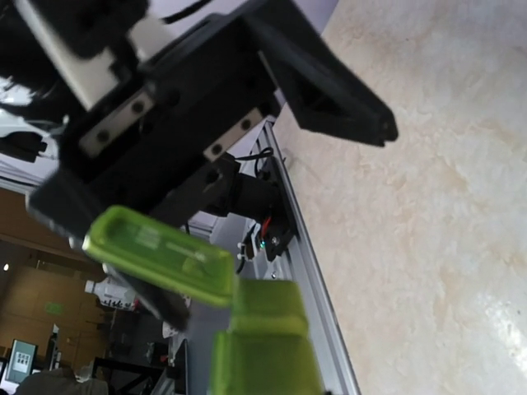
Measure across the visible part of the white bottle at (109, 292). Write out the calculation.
Real size ~ 13.4 cm
Endpoints: (86, 280), (134, 306)
Size in the image = sqrt((134 - 86)**2 + (306 - 280)**2) = 55 px
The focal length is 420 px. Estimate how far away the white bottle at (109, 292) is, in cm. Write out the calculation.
Distance from the camera = focal length * real size / size in the image = 420 * 13.4 / 55 = 102.3 cm
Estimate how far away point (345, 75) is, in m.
0.145
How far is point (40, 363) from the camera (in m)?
3.094
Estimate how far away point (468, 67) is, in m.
0.333
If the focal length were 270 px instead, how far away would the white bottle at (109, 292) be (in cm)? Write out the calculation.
Distance from the camera = focal length * real size / size in the image = 270 * 13.4 / 55 = 65.8 cm
